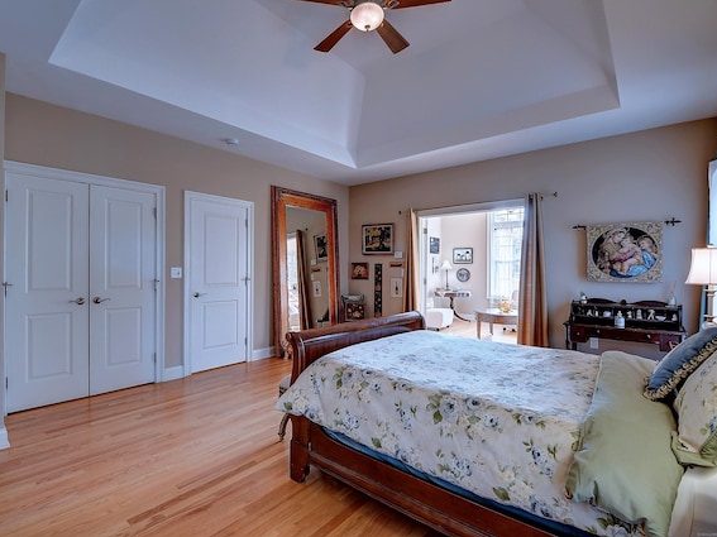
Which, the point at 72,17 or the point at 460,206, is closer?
the point at 72,17

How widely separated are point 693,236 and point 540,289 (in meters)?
1.45

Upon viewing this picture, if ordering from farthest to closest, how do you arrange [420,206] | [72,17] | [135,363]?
[420,206], [135,363], [72,17]

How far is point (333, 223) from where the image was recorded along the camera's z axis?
6.01 meters

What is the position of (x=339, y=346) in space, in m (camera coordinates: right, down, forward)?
(-0.14, 0.54, 2.52)

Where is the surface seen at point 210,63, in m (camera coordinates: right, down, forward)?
(-1.36, -1.87, 3.27)

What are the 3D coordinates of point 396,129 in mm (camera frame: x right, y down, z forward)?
(467, -1747, 4602)

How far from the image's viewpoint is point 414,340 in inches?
110

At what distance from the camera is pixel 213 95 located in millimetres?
3481

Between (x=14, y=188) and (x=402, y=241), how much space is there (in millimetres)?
4618

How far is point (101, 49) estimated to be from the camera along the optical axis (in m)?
2.73

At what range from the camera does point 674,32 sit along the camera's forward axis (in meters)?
2.38

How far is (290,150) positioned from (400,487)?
379 cm

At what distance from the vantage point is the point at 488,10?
3151 mm

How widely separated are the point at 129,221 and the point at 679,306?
217 inches

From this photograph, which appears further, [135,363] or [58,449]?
[135,363]

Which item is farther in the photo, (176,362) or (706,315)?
(176,362)

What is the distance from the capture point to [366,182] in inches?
242

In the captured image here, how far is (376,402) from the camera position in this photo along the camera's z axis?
1.84 meters

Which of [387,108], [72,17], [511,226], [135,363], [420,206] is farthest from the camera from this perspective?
[511,226]

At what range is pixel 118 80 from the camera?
9.35 feet

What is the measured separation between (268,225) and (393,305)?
237cm

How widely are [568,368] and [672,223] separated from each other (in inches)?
109
